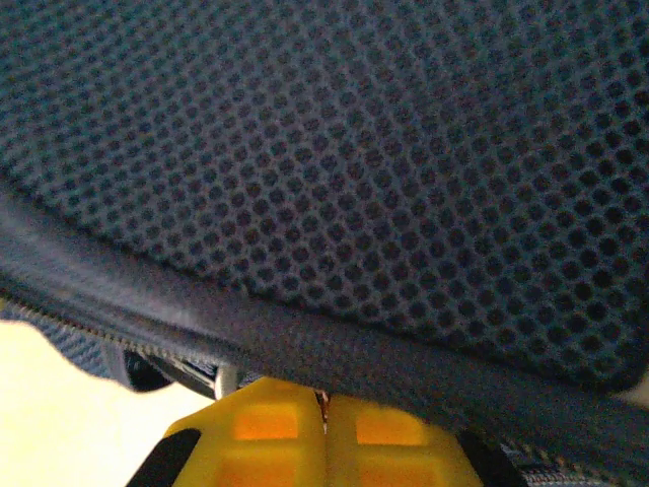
<question>how far away is the spot at (374,416) from the camera in this shot
In centimeters, please.</question>
<answer>~7.2 cm</answer>
<question>How much farther off is the spot at (38,444) than the spot at (190,439) (centimeters)?</question>
<answer>~18.5 cm</answer>
<question>What's the range from the camera to the spot at (100,383) (centimeters)?</question>
<answer>~22.6 cm</answer>
